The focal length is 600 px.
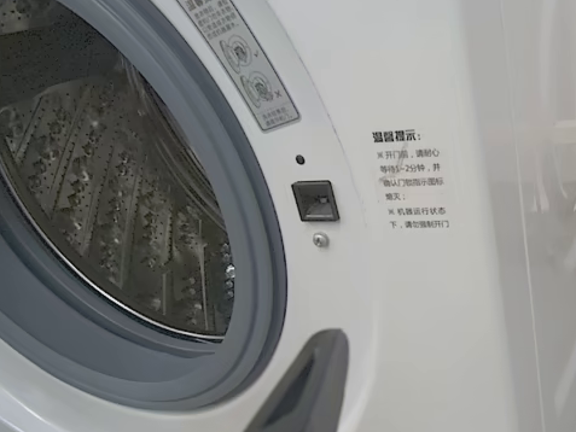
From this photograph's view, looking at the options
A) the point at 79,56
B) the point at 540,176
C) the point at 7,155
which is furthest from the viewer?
the point at 79,56

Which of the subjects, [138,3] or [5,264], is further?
[5,264]

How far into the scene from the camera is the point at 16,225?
55.7 centimetres

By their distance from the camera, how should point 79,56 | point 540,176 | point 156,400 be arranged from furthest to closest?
point 79,56 → point 156,400 → point 540,176

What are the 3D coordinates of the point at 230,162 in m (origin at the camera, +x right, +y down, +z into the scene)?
(-0.028, -0.026, 0.324)

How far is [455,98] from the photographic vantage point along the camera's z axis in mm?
229

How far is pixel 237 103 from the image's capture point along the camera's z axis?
1.010 feet

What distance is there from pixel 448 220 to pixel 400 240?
0.089 ft

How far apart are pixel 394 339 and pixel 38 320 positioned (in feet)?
1.087

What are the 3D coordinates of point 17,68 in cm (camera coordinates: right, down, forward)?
(-21.6, -12.0, 56.5)

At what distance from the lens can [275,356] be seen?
383 mm

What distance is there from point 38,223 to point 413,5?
43.9cm

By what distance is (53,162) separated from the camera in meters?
0.628

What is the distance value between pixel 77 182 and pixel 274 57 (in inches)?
16.74

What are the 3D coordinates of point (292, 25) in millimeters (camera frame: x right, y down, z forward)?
(3, -76, 252)

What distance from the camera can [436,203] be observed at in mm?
253

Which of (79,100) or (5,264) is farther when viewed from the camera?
(79,100)

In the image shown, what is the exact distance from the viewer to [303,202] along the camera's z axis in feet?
1.024

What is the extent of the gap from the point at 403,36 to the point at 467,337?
14.2 cm

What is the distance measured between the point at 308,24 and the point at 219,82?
0.238 feet

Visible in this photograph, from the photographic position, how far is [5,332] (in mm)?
521

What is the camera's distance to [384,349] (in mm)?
307

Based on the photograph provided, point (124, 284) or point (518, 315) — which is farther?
point (124, 284)
